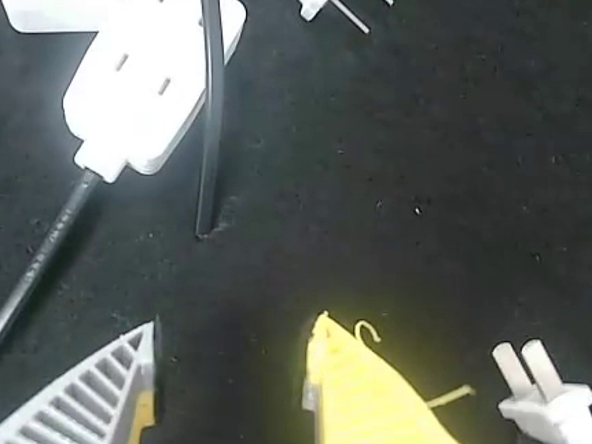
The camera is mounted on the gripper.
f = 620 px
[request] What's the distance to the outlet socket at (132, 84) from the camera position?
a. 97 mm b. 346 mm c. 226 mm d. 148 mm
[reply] d
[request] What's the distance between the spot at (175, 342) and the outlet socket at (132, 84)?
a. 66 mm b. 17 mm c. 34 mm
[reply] a
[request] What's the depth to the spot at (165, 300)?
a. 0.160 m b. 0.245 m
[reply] a
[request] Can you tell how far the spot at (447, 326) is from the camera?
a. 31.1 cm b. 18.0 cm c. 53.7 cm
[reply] b
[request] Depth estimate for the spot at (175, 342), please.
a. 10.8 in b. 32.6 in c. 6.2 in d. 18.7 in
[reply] c
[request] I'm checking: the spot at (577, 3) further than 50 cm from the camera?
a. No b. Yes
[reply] a
